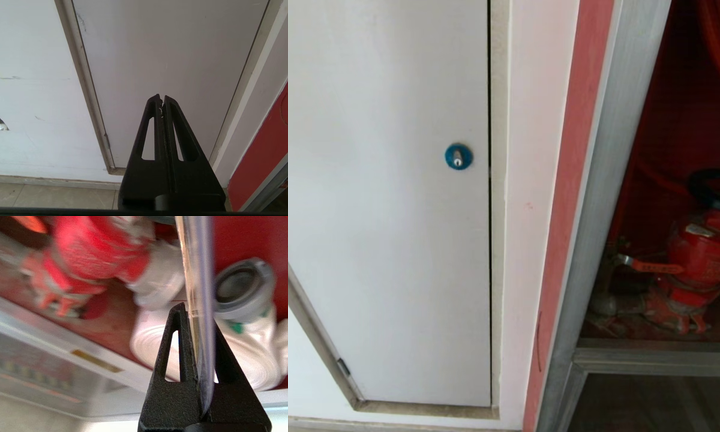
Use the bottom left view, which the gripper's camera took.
- In this image, is the grey metal coupling seen at (241, 287) over 6 inches away from the camera?
- Yes
- how about the spot at pixel (154, 320), is it farther than 8.9 inches from the camera
- Yes
- Tell me the distance from the viewpoint to the spot at pixel (99, 229).
- About 9.3 inches
- From the camera, how far is the spot at pixel (48, 400)?
- About 33.9 inches
- Measure the spot at pixel (163, 278) to the grey metal coupling seen at (241, 287), straight line.
- About 4.8 inches
- How far back from the lens is the spot at pixel (93, 333)?
- About 16.6 inches
- Where along the depth axis is the spot at pixel (141, 380), counting from the camera?
- About 17.9 inches
- Work out how far the spot at pixel (93, 333) is from the spot at pixel (154, 320).
- About 4.7 inches
